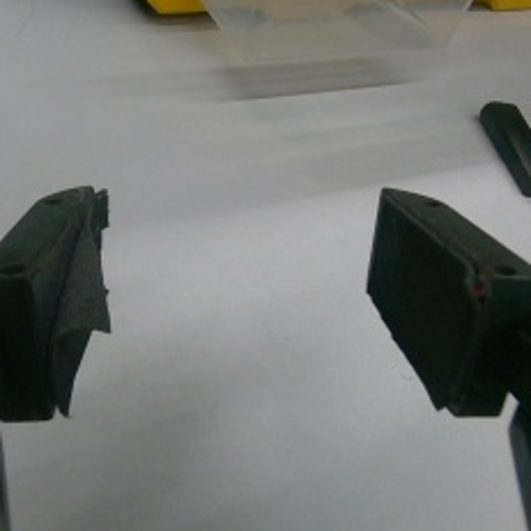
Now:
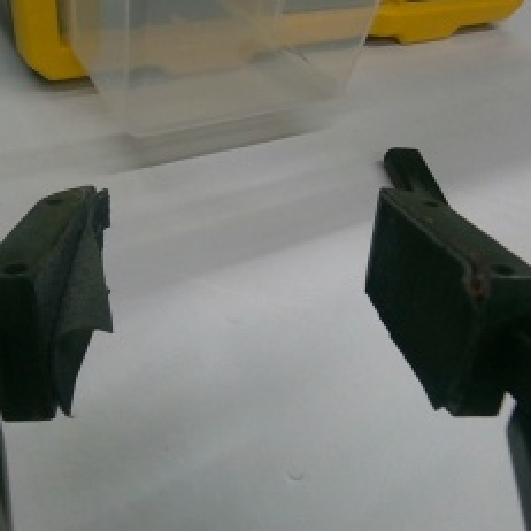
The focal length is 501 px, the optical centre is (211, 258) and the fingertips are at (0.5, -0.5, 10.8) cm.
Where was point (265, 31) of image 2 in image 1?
out of view
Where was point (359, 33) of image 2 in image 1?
out of view
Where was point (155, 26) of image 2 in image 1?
out of view
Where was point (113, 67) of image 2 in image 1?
[231, 5]
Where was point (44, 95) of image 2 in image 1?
[153, 28]
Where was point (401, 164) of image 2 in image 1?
[498, 118]
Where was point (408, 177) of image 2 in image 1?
[506, 131]
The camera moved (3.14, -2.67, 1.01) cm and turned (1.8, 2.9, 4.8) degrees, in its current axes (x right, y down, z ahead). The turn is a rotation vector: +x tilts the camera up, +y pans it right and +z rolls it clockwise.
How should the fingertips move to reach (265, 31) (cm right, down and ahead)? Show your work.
Match in image 1: out of view, so can't triangulate
Depth ≈ 19.6 cm
Right of the camera = (x - centre x) × depth / focal length = (265 - 211) × 19.6 / 501 = 2.1 cm
Down from the camera = (y - centre y) × depth / focal length = (31 - 258) × 19.6 / 501 = -8.9 cm
From the fingertips = (right, down, depth) - fingertips = (2.1, -8.9, 19.6) - (0.5, -0.5, 10.8) = (1.6, -8.4, 8.8) cm
Between the fingers? no
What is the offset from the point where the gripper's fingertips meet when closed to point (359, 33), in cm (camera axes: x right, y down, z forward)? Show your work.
Match in image 1: out of view, so can't triangulate
Depth ≈ 21.9 cm
Right of the camera = (x - centre x) × depth / focal length = (359 - 211) × 21.9 / 501 = 6.5 cm
Down from the camera = (y - centre y) × depth / focal length = (33 - 258) × 21.9 / 501 = -9.8 cm
From the fingertips = (right, down, depth) - fingertips = (6.5, -9.8, 21.9) - (0.5, -0.5, 10.8) = (6.0, -9.3, 11.1) cm
Between the fingers? no
